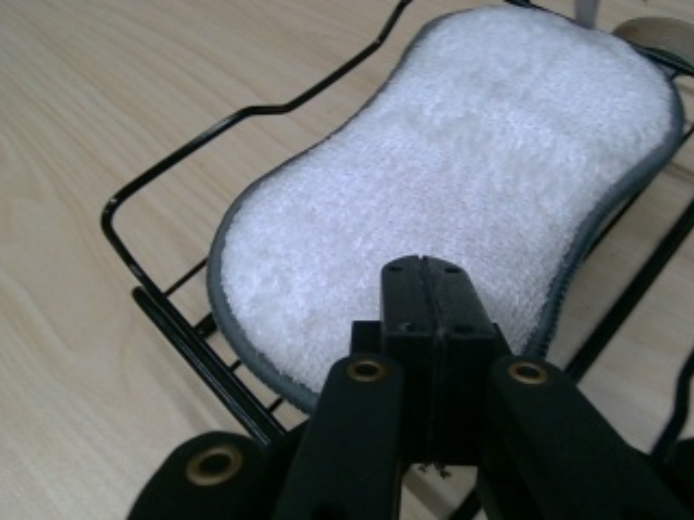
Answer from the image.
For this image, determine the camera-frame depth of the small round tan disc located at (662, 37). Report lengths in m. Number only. 0.232
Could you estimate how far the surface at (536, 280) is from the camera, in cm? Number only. 10.2
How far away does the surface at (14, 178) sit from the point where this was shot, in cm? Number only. 23.5
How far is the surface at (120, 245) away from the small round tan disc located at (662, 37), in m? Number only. 0.281
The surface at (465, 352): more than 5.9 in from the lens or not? No
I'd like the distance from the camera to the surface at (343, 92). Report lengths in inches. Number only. 9.3
